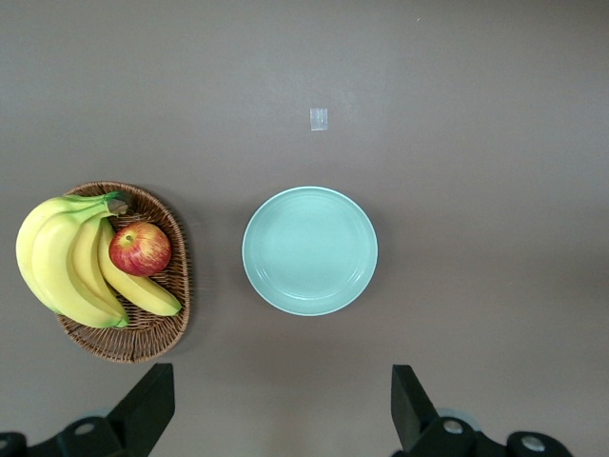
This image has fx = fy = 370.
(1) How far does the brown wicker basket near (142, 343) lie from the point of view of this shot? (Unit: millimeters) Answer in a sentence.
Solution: Relative to the camera, the brown wicker basket near (142, 343) sits at a depth of 579 millimeters.
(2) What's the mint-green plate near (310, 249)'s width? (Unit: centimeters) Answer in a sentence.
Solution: The mint-green plate near (310, 249) measures 19.9 centimeters across.
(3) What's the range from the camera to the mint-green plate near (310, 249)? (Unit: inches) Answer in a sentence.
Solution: From the lens, the mint-green plate near (310, 249) is about 22.1 inches away.
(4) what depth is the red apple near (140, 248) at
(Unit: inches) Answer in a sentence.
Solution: The camera is separated from the red apple near (140, 248) by 19.1 inches.
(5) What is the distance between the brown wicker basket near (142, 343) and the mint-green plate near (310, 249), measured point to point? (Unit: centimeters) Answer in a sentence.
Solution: The straight-line distance between the brown wicker basket near (142, 343) and the mint-green plate near (310, 249) is 30.5 centimeters.
